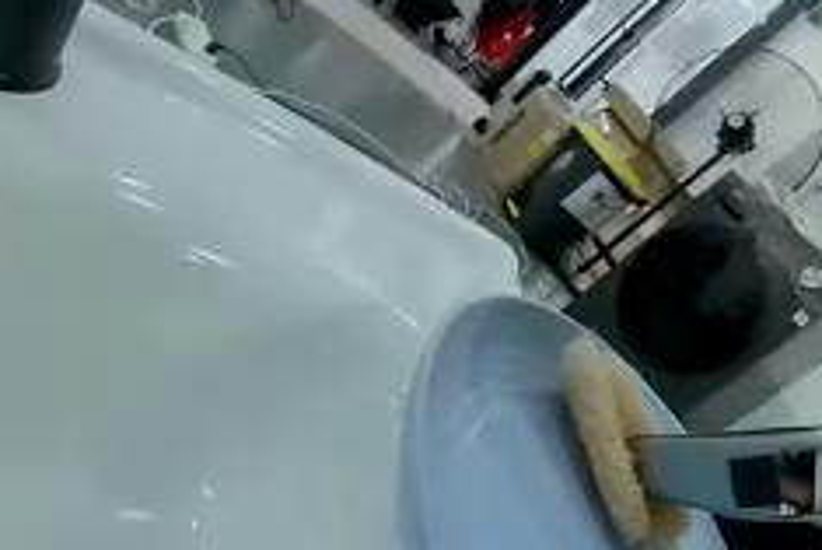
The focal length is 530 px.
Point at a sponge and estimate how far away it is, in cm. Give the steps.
Position in the image: (603, 394)
Edge pixels: (580, 342), (658, 545)
Size in pixels = sqrt((658 - 580)^2 + (545 - 342)^2) = 217 px
Actual size: about 9.8 cm
Depth = focal length * actual size / size in pixels = 530 * 9.8 / 217 = 23.9 cm
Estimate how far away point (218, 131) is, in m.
0.202
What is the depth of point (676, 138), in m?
2.867
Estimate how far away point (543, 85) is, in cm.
258.2
